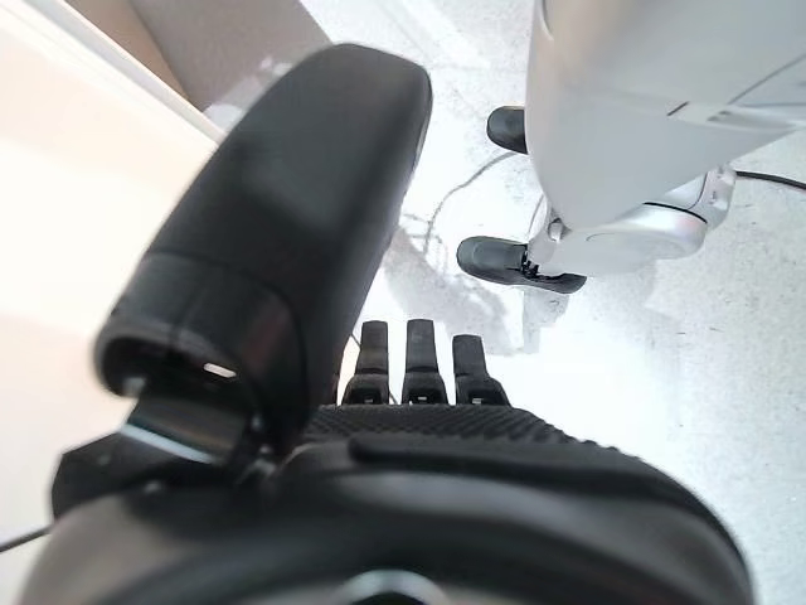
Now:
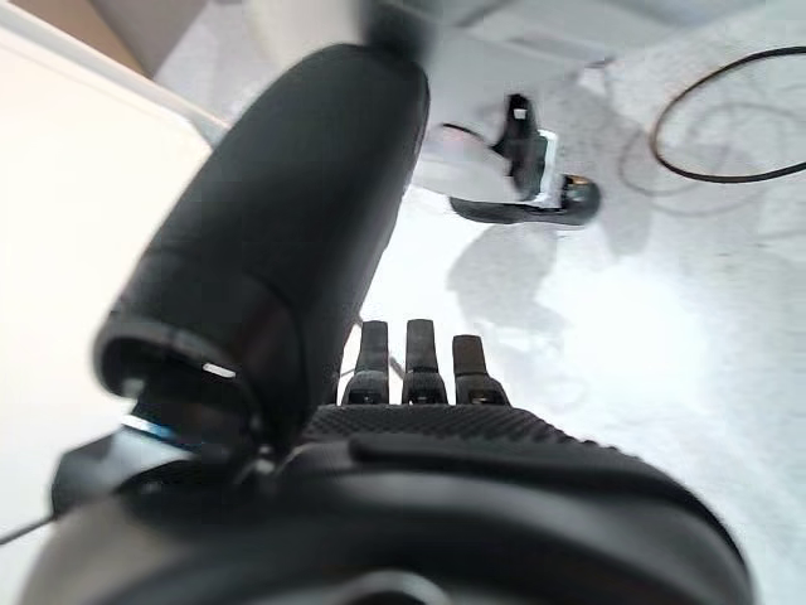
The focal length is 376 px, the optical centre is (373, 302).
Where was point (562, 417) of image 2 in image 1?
hidden
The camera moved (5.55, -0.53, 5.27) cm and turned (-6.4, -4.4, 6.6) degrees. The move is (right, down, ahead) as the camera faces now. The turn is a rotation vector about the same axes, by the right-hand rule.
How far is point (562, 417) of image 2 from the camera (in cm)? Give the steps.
In image 1: hidden, so can't triangulate
Depth by eye ≈ 47.4 cm
